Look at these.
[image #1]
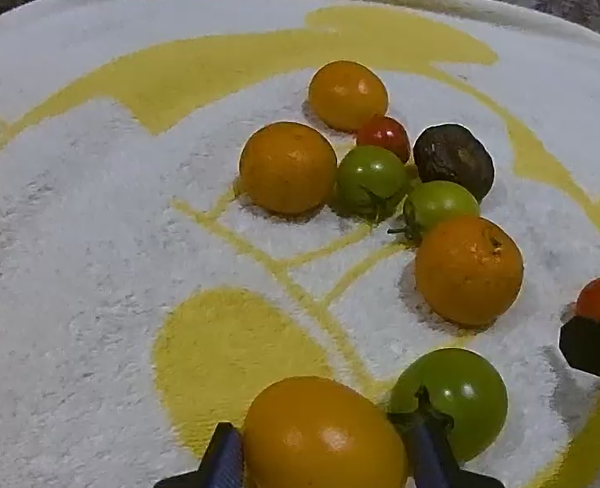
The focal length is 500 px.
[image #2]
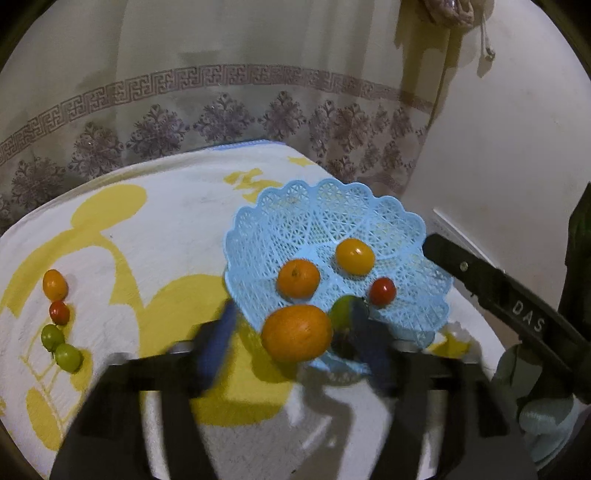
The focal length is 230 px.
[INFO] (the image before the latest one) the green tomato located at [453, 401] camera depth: 12 cm
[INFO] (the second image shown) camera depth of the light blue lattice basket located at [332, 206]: 28 cm
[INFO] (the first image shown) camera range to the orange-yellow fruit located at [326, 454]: 10 cm
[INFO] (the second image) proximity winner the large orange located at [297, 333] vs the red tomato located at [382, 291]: The large orange
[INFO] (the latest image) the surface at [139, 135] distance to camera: 35 cm
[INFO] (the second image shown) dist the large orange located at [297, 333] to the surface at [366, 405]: 11 cm
